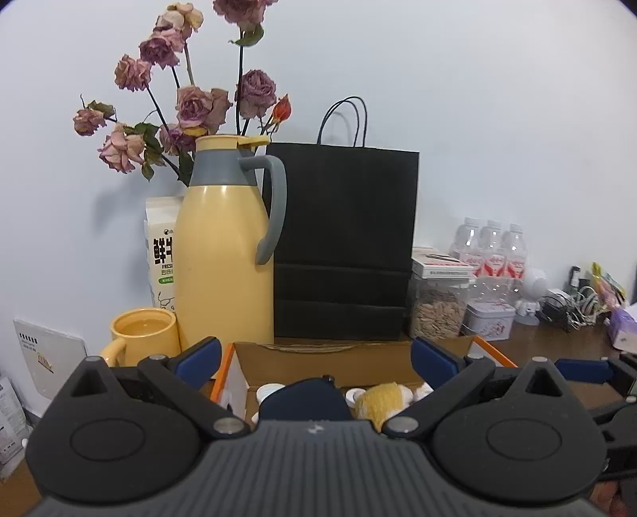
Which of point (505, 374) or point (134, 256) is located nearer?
point (505, 374)

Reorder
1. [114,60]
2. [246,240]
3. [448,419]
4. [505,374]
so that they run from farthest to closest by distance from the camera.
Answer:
1. [114,60]
2. [246,240]
3. [505,374]
4. [448,419]

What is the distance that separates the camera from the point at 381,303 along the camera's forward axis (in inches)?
19.69

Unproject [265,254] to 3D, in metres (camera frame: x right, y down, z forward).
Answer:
(-0.060, -0.013, 0.341)

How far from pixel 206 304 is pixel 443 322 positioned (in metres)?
0.395

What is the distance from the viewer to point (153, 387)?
0.244 feet

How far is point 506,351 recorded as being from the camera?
45.8 cm

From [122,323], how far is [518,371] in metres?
0.433

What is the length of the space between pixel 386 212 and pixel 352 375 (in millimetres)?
258

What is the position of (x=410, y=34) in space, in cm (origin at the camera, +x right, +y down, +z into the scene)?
(20.4, -50.9, 48.3)

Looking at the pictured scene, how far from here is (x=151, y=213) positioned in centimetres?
40.4

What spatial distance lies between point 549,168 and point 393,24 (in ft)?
1.673

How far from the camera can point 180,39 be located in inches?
10.92

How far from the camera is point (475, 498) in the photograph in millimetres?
35

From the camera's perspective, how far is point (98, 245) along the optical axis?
1.916ft

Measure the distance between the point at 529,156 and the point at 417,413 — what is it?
749 mm

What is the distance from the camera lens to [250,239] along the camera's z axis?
34.4 cm

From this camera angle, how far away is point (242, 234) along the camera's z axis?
1.113 feet

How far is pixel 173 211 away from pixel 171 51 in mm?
246

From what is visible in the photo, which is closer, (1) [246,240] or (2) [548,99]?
(1) [246,240]

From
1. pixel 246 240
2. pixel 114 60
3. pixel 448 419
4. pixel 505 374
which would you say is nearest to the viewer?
pixel 448 419

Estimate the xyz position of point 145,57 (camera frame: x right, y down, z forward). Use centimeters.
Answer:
(-23.0, -27.8, 27.4)
